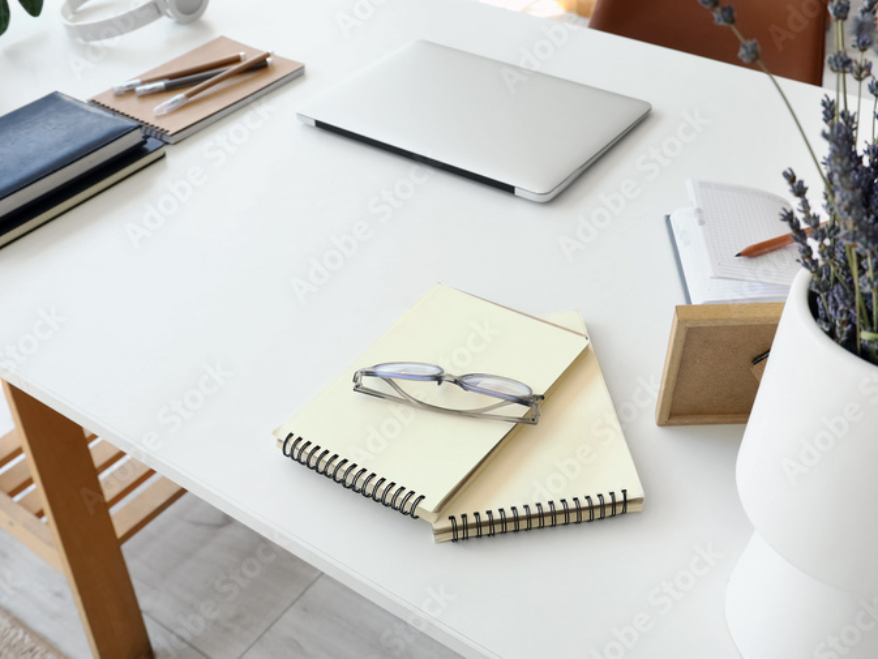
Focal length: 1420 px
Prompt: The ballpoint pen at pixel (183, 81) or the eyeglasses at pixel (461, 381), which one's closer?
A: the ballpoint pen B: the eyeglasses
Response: B

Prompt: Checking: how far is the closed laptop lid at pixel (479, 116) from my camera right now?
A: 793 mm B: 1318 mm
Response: B

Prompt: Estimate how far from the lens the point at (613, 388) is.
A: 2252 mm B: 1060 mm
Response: B

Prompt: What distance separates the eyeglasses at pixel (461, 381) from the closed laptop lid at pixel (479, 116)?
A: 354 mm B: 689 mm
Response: A

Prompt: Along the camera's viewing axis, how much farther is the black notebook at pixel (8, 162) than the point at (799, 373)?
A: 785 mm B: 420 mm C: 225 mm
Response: B

